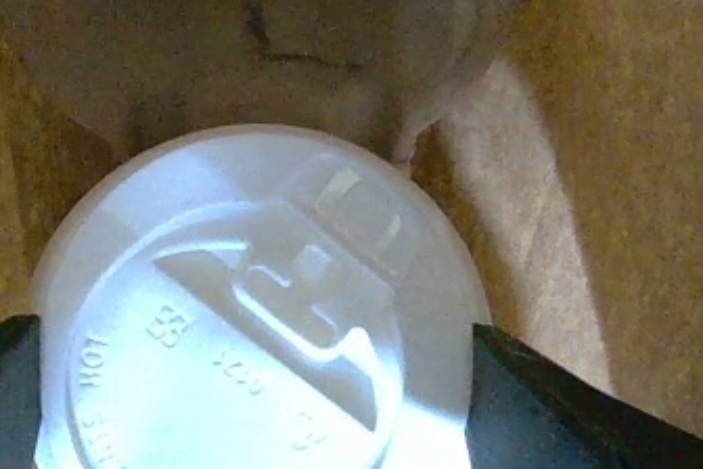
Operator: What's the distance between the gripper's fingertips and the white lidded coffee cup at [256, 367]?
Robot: Distance is 9 mm.
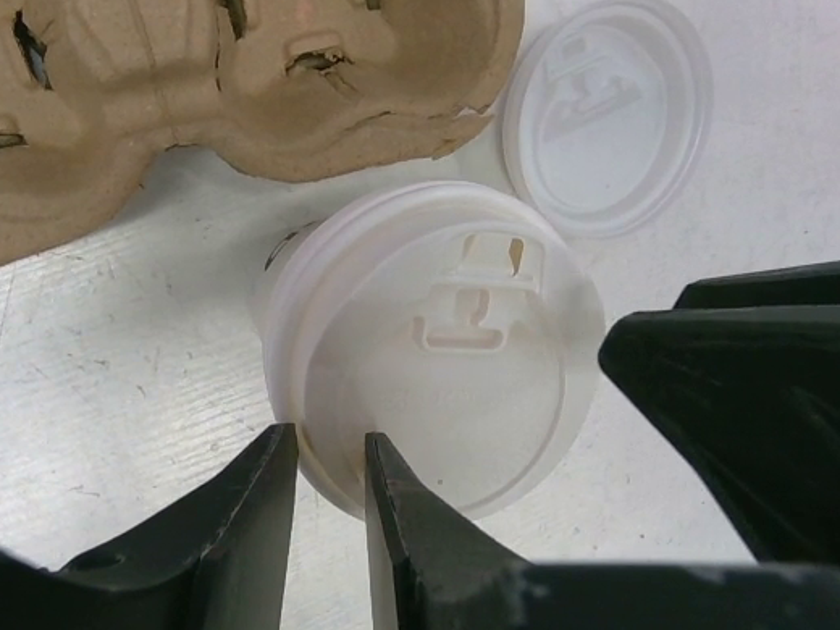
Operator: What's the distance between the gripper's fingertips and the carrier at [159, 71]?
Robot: Distance is 105 mm.
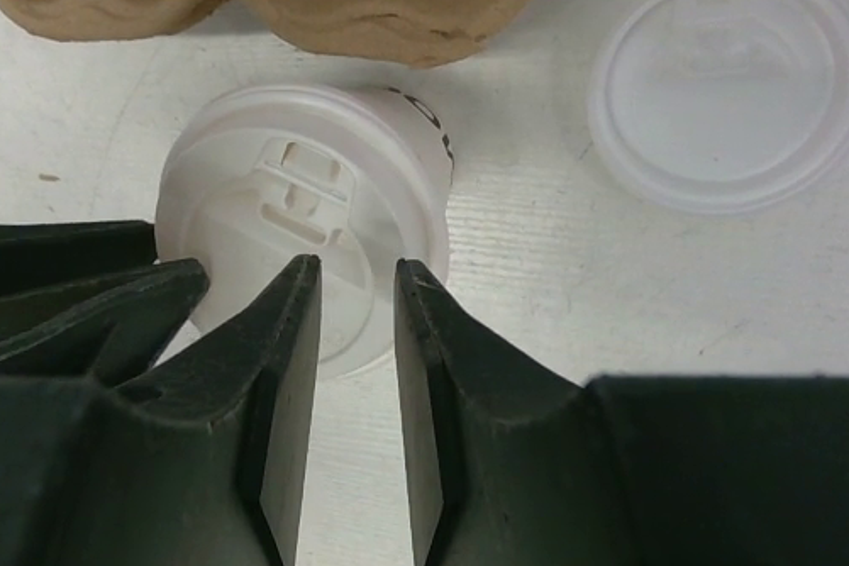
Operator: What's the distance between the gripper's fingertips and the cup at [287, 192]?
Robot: Distance is 37 mm.
